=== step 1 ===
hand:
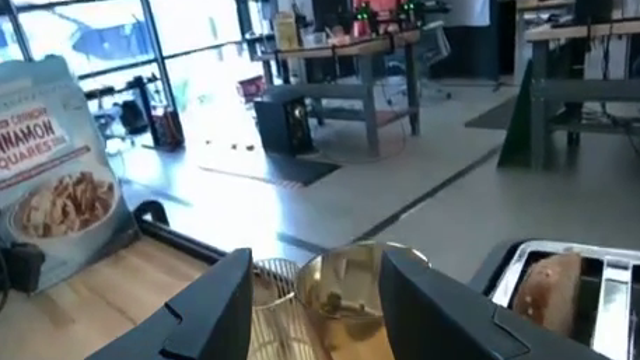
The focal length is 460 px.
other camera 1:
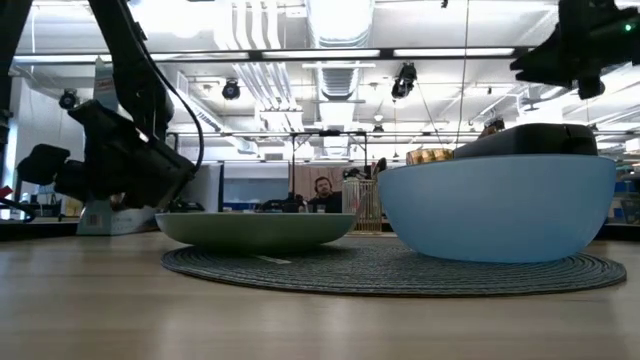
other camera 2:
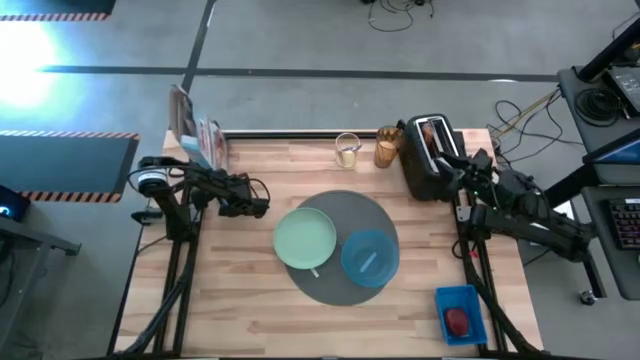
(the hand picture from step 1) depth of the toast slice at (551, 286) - 0.20 metres
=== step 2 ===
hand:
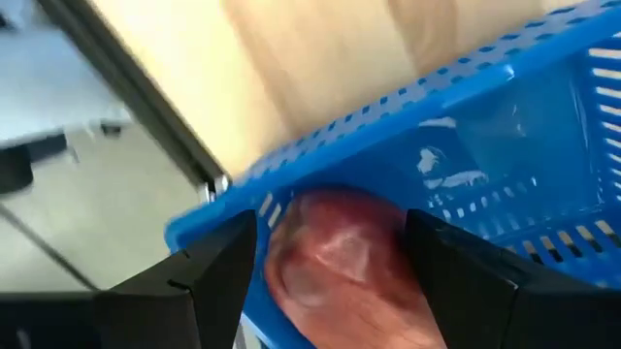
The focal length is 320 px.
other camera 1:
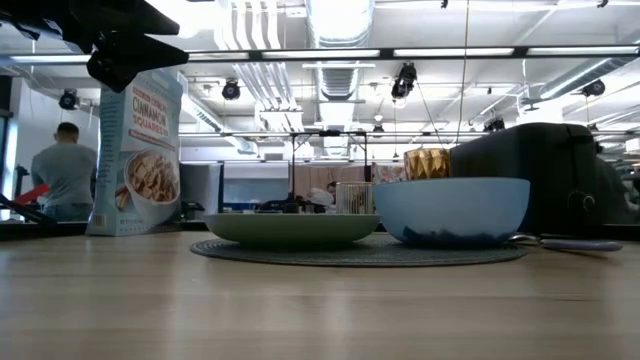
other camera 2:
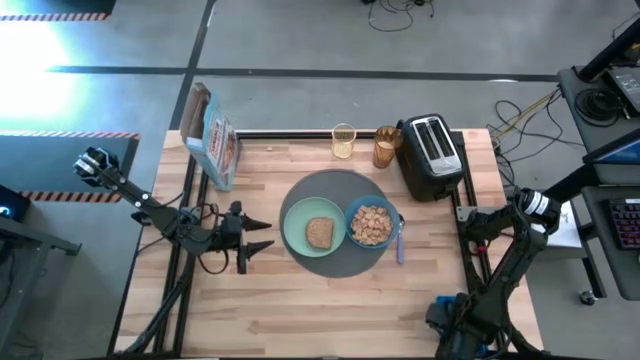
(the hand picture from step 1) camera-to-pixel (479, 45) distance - 5.43 metres
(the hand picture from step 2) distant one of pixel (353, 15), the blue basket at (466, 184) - The blue basket at (466, 184)
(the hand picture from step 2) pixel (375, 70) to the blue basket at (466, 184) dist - 0.07 metres
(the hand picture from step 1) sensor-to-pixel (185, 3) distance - 5.04 metres
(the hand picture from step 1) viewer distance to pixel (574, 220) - 2.55 metres
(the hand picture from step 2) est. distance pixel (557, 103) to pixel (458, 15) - 0.05 metres
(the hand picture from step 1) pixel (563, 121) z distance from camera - 3.38 metres
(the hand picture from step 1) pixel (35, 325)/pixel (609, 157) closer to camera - Pixel (35, 325)
